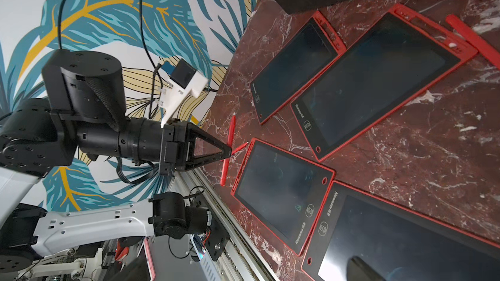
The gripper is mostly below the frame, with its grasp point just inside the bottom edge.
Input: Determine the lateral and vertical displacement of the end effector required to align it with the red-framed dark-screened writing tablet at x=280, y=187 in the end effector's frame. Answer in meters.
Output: right by 0.067 meters, down by 0.142 meters
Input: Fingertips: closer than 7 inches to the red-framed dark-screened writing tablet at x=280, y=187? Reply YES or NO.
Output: NO
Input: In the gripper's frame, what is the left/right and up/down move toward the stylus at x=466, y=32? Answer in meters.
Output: right by 0.268 meters, up by 0.102 meters
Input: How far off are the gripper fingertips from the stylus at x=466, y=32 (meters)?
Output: 0.360 meters
